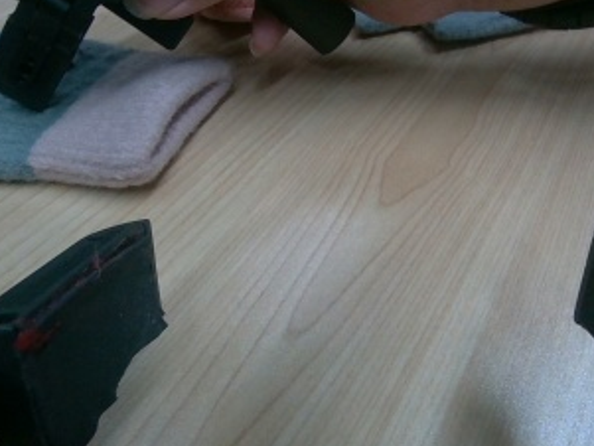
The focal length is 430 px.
I'm trying to tell which is farther from the camera, the point at (512, 381) or the point at (259, 75). Format: JSON
=> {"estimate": "point at (259, 75)"}
Which one's nearer, the point at (204, 87) or the point at (121, 354)? Format: JSON
=> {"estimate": "point at (121, 354)"}
Along the viewing direction, how far away is the point at (141, 395)? I need it in mm. Format: JSON
=> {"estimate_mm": 118}
How much is the distance from the point at (259, 75) to the point at (141, 395)? I need it in mm. Format: JSON
=> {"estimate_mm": 159}
For this image, is the point at (547, 83) less than 99 mm away from the camera? Format: JSON
=> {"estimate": false}
Along the viewing direction, how far away is the point at (202, 423)? I need it in mm. Format: JSON
=> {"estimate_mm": 112}
how far is it the point at (121, 354) to the point at (547, 83)
I need it in mm. Format: JSON
=> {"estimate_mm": 212}
